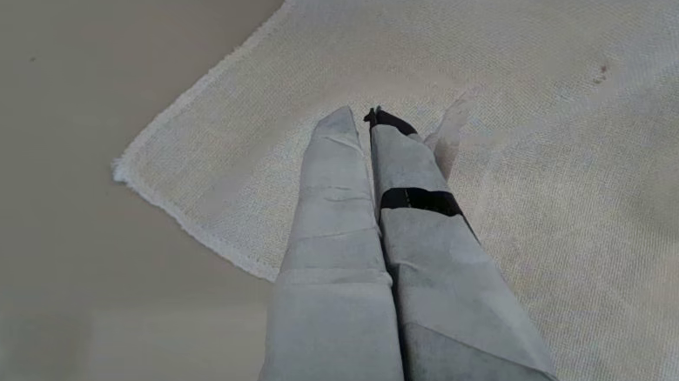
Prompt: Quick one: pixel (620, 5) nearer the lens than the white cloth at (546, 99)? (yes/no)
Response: yes

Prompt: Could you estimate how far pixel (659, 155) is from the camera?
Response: Pixel (659, 155) sits about 18.9cm away.

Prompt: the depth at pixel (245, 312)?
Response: About 20.0cm.

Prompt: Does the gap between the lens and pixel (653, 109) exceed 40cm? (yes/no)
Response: no

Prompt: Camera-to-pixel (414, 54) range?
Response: Pixel (414, 54) sits about 20.6cm away.

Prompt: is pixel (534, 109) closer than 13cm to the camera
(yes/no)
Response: no

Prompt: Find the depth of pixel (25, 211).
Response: I'd say 20.8cm.

